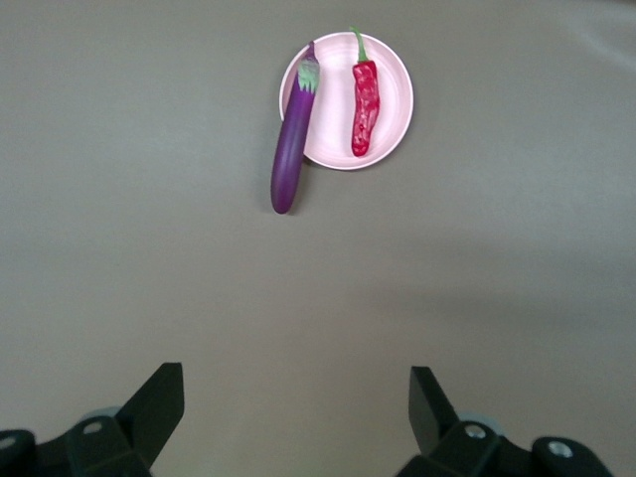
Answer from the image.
Find the distance between point (514, 190) and the camera. I'd estimate 60.6cm.
what is distance of point (100, 241) to the camera 63.8cm, roughly.
which is nearer, point (312, 45) or point (69, 330) Point (312, 45), by the look of it.
What's the depth of point (66, 247) in this frame? That's 64.1cm.
Let me know whether point (376, 318) is farther from the camera than 40cm. Yes.
What's the z-distance of point (429, 49) from the camera? The depth is 58.3cm.
